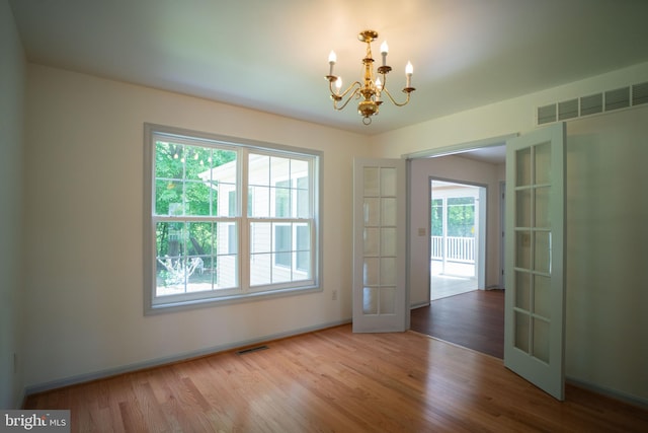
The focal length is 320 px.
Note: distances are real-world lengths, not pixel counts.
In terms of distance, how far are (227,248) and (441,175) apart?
4069mm

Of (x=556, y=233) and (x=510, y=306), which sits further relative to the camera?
(x=510, y=306)

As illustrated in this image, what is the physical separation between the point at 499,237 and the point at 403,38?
5.93 m

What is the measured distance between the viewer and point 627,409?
7.82ft

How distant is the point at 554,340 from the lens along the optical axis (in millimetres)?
2521

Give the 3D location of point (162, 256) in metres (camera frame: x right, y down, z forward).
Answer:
(-1.60, 0.39, 3.14)

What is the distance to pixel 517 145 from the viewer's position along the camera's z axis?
2.97 m

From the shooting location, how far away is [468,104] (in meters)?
3.37

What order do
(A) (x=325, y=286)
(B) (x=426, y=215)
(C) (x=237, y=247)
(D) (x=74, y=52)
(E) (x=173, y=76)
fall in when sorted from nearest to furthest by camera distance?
(D) (x=74, y=52)
(E) (x=173, y=76)
(C) (x=237, y=247)
(A) (x=325, y=286)
(B) (x=426, y=215)

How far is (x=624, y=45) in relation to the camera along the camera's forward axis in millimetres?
2168

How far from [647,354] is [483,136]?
2261 mm

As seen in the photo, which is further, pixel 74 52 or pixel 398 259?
pixel 398 259

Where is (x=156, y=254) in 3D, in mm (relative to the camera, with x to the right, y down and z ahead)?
(-1629, 364, 3094)

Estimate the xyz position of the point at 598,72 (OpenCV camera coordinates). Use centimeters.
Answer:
(223, -116, 258)

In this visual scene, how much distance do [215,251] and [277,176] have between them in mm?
1161

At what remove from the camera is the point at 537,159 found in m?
2.81

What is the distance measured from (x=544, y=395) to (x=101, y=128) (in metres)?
4.31

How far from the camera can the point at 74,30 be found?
2076mm

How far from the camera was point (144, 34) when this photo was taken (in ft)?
6.99

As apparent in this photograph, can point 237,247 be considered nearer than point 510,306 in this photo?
No

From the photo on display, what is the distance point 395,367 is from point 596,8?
302cm

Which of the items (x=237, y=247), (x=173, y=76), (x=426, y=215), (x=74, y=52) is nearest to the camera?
(x=74, y=52)

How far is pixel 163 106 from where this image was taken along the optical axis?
306 cm
